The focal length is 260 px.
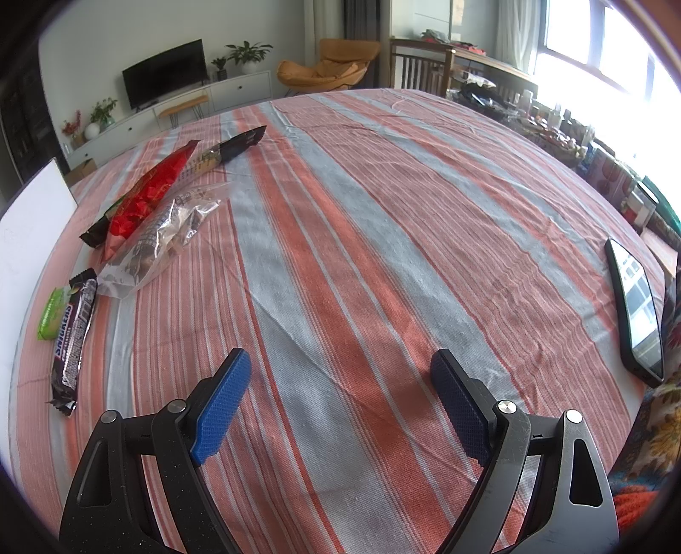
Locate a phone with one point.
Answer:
(639, 315)

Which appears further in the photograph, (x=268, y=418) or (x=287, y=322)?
(x=287, y=322)

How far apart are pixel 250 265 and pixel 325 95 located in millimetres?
507

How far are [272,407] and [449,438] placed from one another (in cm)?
8.4

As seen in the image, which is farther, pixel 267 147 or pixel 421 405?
pixel 267 147

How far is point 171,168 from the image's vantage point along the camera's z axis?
17.5 centimetres

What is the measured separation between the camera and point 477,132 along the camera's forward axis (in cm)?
34.2

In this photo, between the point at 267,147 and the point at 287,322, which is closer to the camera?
the point at 287,322

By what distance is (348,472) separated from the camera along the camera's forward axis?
90mm

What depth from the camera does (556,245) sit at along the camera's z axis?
0.171 m

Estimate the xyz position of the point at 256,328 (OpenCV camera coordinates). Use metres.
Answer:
(-0.044, 0.025, 0.137)

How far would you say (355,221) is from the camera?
0.620ft

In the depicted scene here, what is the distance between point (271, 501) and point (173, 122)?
9.440ft

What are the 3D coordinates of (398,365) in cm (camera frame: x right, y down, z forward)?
(2.9, 4.1, 12.1)

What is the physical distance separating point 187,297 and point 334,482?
13.7 cm

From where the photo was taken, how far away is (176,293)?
0.152 meters

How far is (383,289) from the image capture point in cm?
15.0

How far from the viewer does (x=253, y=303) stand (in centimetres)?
14.7
